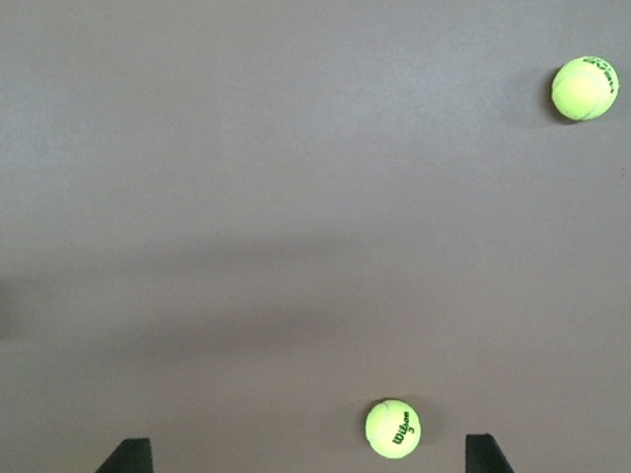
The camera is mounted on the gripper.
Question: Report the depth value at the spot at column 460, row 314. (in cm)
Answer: Its depth is about 65.3 cm.

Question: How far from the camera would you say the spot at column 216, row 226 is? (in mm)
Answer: 660 mm.

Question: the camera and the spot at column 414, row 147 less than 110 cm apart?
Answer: Yes

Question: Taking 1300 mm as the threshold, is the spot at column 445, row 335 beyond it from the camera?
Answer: No

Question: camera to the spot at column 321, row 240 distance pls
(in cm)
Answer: It's 65.3 cm away.

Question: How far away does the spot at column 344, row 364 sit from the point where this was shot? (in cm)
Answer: The camera is 67.5 cm from the spot at column 344, row 364.

